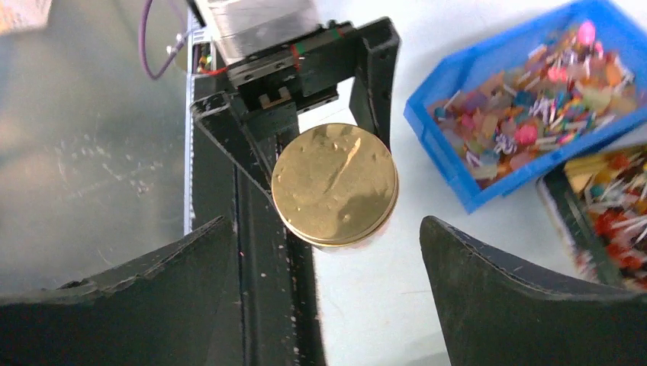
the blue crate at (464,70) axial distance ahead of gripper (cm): 25.7
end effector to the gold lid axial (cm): 5.9
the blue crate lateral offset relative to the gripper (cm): right: 15.9
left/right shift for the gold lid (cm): right: 0.7
